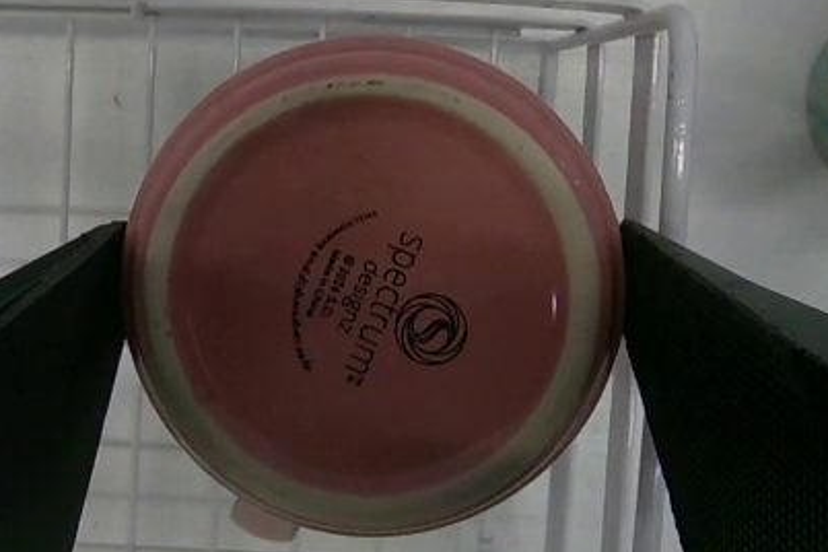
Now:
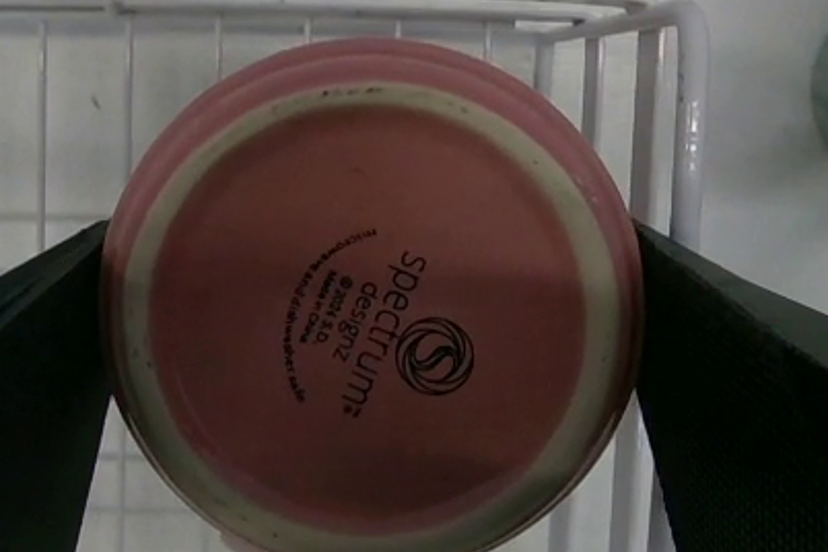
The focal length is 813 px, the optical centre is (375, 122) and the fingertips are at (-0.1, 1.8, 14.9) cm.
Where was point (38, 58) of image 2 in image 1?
[65, 57]
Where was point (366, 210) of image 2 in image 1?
[367, 194]
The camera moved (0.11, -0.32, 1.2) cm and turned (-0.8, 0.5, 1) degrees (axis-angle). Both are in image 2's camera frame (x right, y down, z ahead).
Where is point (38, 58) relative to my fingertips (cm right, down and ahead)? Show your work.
Same point in image 1: (65, 57)
Lens distortion: small
With the camera's turn undone = (65, 57) rotated by (0.8, -0.5, -1) degrees = (55, 51)
Shift in x = 55 - 38 = 17 px
Pixels from centre = 55 - 375 = -320 px
Depth = (focal length * move right - pixels from centre * move ahead) / shift = (813 * 0.11 - (-320) * 1.2) / 17 = (89.43 - (-384)) / 17 = 473.43 / 17 = 27.8 cm
Right of the camera = (x - centre x) * depth / focal length = (38 - 375) * 27.8 / 813 = -11.5 cm
Down from the camera = (y - centre y) * depth / focal length = (58 - 122) * 27.8 / 813 = -2.2 cm
Offset = (right, down, depth) - fingertips = (-11.5, -2.2, 27.8) - (-0.1, 1.8, 14.9) = (-11.4, -4.0, 12.9) cm
Is that point where the fingertips would close? no
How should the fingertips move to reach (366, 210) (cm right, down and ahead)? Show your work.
Same point in image 1: (367, 194)
Lens distortion: small
With the camera's turn undone = (367, 194) rotated by (0.8, -0.5, -1) degrees = (361, 183)
Shift in y = 183 - 210 = -27 px
Pixels from centre = 183 - 122 = 61 px
Depth = (focal length * move down - pixels from centre * move ahead) / shift = (813 * (-0.32) - 61 * 1.2) / (-27) = (-260.16 - 73.2) / (-27) = -333.36 / (-27) = 12.3 cm
Right of the camera = (x - centre x) * depth / focal length = (366 - 375) * 12.3 / 813 = -0.1 cm
Down from the camera = (y - centre y) * depth / focal length = (210 - 122) * 12.3 / 813 = 1.3 cm
Offset = (right, down, depth) - fingertips = (-0.1, 1.3, 12.3) - (-0.1, 1.8, 14.9) = (0.0, -0.5, -2.6) cm
Is that point where the fingertips would close? no
